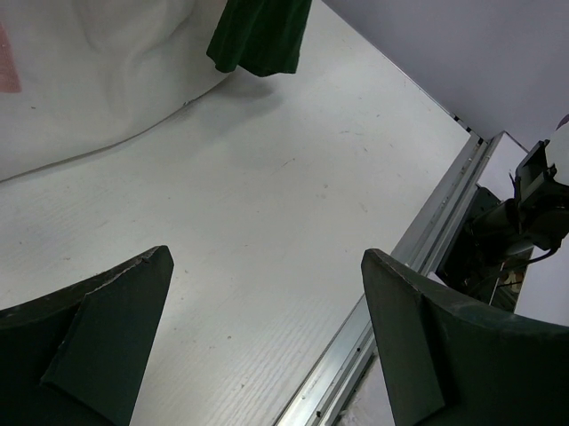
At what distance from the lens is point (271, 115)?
428 millimetres

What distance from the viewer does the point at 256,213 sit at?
0.35 m

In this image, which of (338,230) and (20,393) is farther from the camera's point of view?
(338,230)

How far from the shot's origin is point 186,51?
0.37m

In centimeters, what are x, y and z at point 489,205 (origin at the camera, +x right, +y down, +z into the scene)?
(30.6, -1.6, 50.0)

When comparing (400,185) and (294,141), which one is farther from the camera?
(400,185)

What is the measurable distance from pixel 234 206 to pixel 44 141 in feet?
0.57

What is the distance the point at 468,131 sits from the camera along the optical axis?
642 millimetres

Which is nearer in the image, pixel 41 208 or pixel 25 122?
pixel 41 208

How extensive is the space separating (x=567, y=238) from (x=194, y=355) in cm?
60.7

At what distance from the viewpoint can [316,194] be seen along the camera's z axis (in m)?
0.39

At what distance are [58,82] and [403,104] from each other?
472 millimetres

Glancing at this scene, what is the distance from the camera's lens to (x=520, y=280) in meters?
0.47

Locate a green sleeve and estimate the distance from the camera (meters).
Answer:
[258, 35], 0.345 meters

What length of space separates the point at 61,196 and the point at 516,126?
2.299 ft

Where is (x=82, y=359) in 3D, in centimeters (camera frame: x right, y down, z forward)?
(-4.8, 3.5, 8.5)

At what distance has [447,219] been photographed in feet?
1.52

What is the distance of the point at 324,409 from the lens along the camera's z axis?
0.941ft
